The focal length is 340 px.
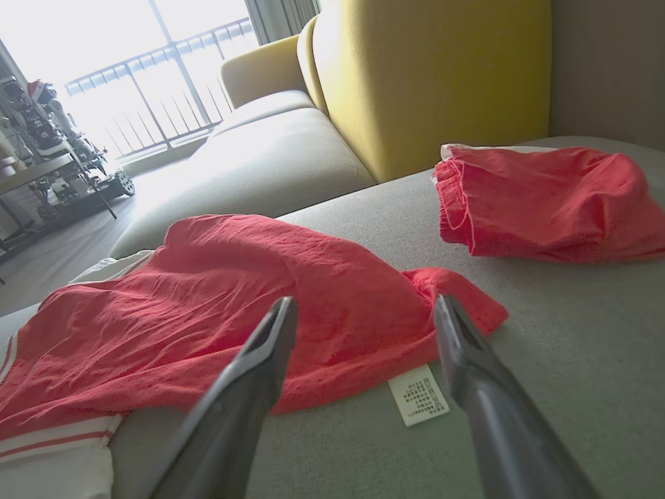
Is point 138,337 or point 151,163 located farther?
point 151,163

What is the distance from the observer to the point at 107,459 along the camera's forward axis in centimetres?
21.2

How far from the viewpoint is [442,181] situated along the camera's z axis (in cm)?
29.0

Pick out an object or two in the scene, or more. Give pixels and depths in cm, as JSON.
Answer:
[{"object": "yellow backrest", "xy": [429, 76], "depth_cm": 49.6}]

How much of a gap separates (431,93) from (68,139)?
9.015 feet

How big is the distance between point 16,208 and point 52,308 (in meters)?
2.869

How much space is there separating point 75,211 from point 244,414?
117.96 inches

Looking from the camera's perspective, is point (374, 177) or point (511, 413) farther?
point (374, 177)

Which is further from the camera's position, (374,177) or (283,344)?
(374,177)

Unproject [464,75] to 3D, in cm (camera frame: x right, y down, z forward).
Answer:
(19.4, -25.6, 49.0)

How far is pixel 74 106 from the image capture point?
3.037 meters

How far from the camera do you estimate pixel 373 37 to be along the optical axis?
487 millimetres

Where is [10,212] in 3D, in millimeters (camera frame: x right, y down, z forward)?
(-2140, -247, 2369)

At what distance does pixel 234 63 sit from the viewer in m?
2.320

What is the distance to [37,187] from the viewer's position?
2411 millimetres

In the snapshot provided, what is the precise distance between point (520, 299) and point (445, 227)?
0.074 metres

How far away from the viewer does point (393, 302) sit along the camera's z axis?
0.694 ft

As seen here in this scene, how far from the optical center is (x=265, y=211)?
2.125ft
